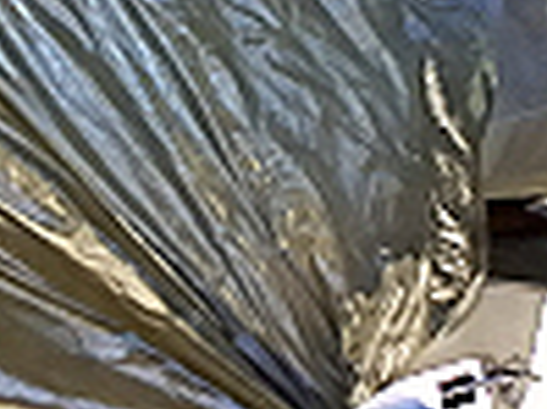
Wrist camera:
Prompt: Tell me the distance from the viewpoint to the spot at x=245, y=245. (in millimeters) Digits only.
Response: 129

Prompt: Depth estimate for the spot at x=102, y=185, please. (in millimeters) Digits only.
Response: 125

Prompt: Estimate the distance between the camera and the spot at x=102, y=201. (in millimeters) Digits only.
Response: 125

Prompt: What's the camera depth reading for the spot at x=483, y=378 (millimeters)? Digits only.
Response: 501

